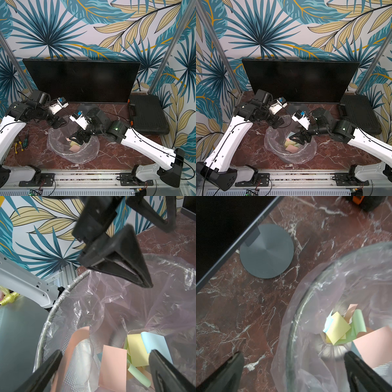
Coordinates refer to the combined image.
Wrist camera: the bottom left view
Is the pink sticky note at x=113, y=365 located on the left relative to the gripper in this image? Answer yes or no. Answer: No
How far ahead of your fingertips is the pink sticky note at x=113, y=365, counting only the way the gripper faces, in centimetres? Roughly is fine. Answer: Approximately 7 centimetres.
